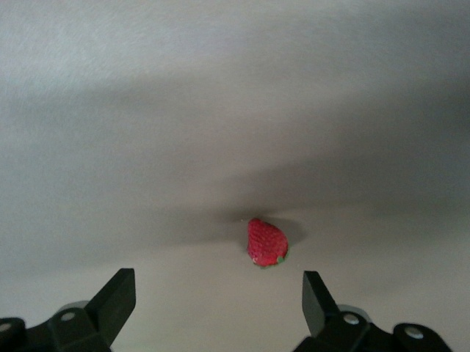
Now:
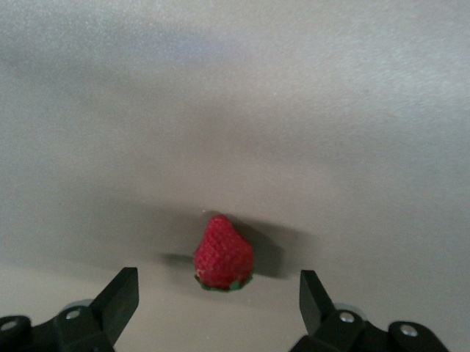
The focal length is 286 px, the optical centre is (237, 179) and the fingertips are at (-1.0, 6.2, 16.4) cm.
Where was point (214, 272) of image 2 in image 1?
[263, 256]
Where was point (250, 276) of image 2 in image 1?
[288, 250]
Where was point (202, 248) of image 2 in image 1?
[250, 245]
